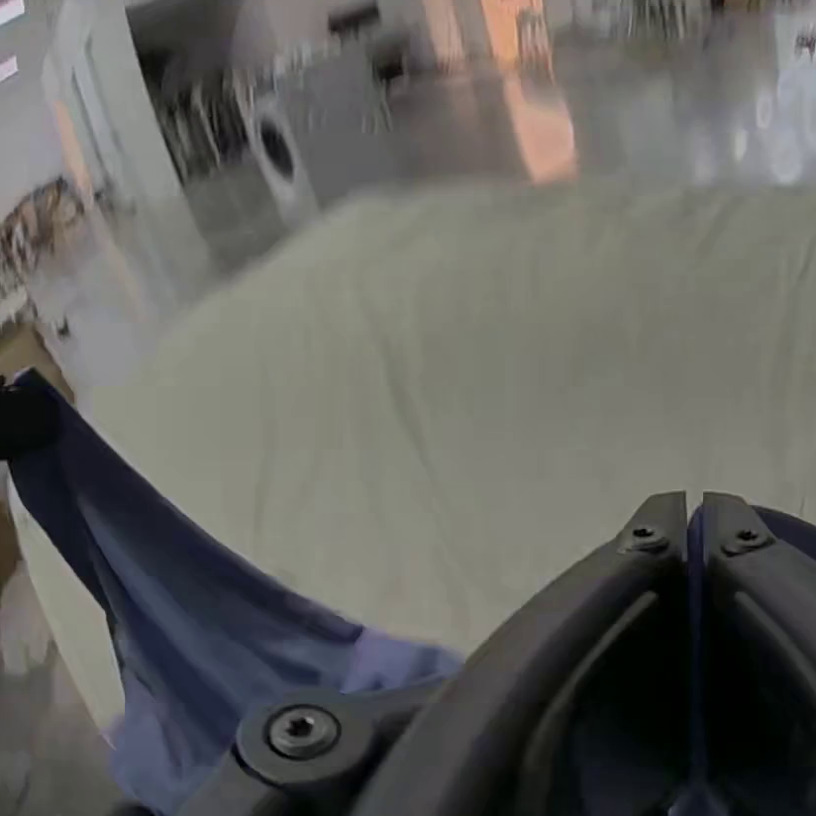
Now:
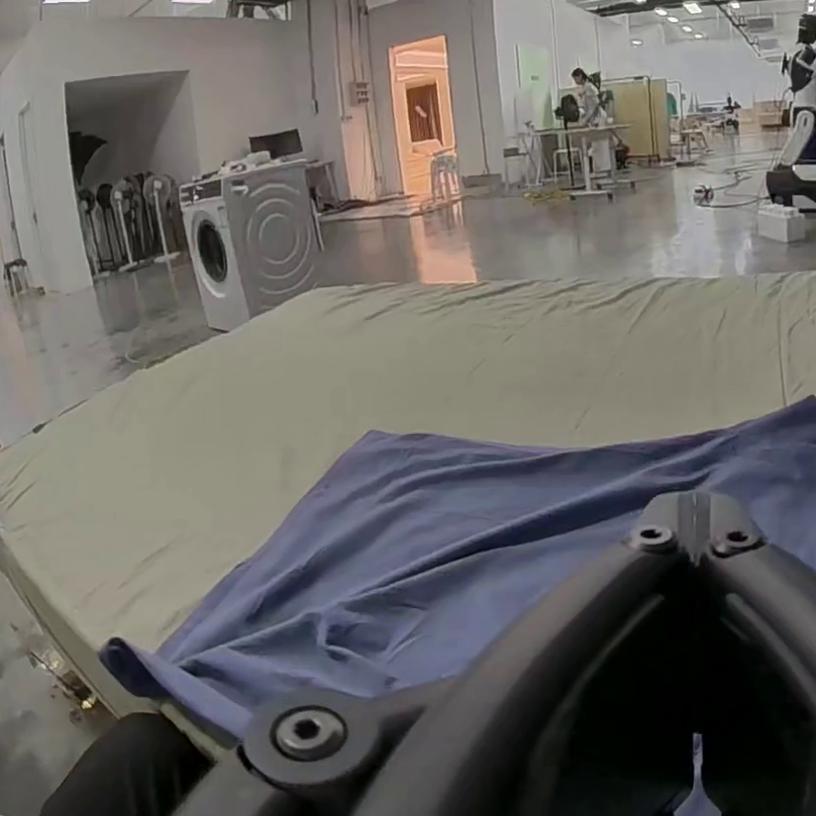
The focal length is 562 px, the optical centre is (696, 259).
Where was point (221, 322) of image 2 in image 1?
[293, 219]
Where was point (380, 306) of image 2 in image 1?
[410, 225]
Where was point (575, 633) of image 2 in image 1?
on the gripper
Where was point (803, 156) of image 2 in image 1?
out of view
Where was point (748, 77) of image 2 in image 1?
out of view
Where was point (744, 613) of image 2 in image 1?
on the gripper
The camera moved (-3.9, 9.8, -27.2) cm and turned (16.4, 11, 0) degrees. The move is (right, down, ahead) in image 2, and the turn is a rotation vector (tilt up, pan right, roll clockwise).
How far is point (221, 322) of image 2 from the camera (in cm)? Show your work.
In image 1: (293, 219)
Lens distortion: too large to triangulate
Depth ≈ 234.5 cm
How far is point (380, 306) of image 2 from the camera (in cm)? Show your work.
In image 1: (410, 225)
Lens distortion: too large to triangulate
Depth ≈ 119.0 cm
